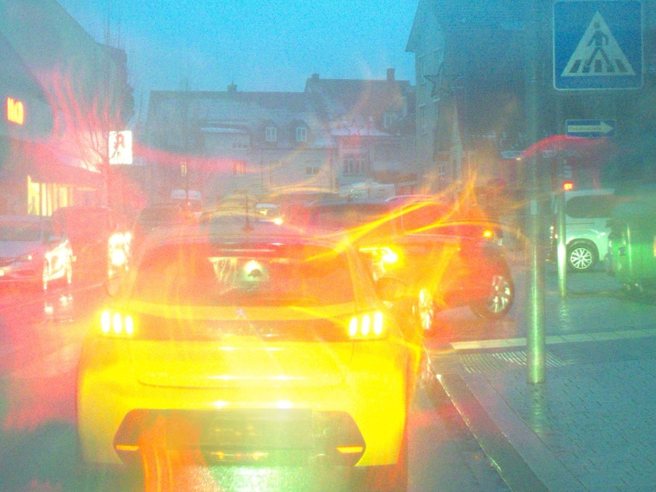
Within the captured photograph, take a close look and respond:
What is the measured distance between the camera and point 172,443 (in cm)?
759

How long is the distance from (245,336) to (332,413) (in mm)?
550

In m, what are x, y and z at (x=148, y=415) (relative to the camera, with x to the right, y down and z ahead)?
(-0.86, 0.80, 7.67)

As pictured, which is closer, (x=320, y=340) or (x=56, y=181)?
(x=320, y=340)

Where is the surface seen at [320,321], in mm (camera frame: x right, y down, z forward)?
(-37, 362, 7731)

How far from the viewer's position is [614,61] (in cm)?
1330

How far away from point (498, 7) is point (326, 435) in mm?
6596

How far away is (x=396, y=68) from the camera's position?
1342cm

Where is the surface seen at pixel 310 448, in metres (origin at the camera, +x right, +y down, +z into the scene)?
(-0.08, 0.95, 7.64)

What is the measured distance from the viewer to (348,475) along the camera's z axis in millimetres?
7670

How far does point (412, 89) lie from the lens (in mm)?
13484

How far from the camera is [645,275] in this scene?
24.3 m

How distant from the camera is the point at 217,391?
7.67 m

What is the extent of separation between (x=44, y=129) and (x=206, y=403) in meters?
41.4

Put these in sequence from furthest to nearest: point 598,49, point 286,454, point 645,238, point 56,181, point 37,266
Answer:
point 56,181 > point 37,266 > point 645,238 > point 598,49 > point 286,454

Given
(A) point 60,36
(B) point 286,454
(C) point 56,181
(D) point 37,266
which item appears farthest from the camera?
(A) point 60,36

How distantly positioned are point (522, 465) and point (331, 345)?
2455 millimetres

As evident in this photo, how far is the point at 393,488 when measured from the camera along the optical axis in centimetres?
771

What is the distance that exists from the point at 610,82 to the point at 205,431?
6770 millimetres

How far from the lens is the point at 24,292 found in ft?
99.2

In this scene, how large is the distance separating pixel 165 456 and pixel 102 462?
0.32 meters

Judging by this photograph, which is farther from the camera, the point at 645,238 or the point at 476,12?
the point at 645,238

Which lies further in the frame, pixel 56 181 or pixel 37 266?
pixel 56 181
